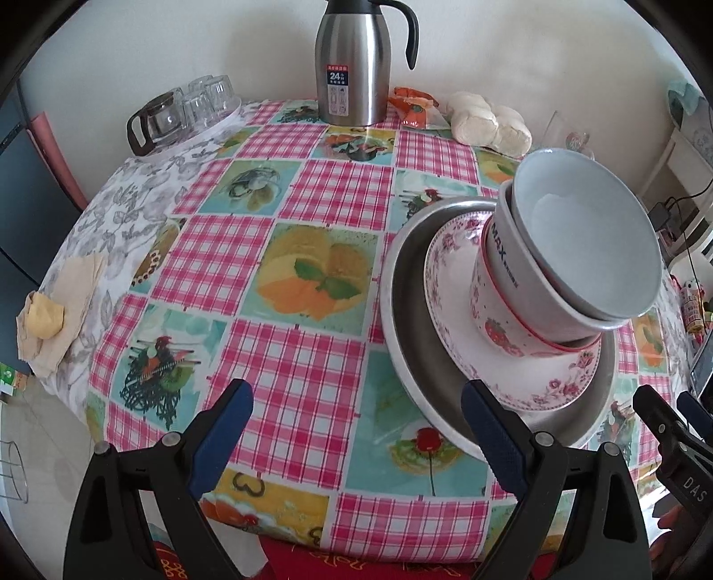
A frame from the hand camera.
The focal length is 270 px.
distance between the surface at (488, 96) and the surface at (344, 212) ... 18.9 in.
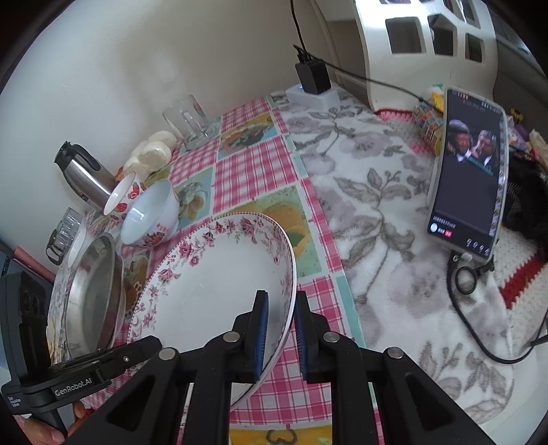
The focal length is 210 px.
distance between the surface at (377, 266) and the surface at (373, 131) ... 8.4 in.
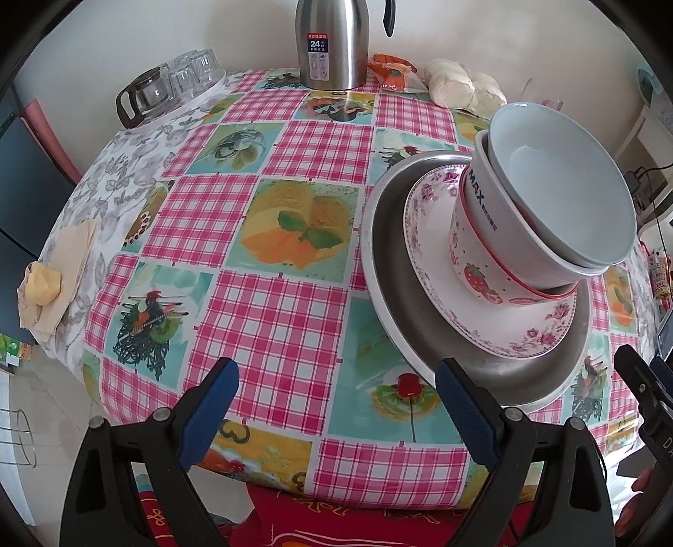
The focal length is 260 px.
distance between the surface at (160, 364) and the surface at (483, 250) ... 10.8 in.
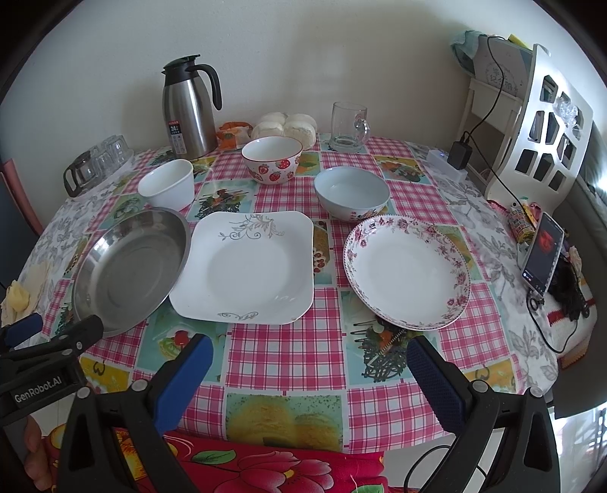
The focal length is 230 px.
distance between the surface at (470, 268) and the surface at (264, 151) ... 17.4 in.
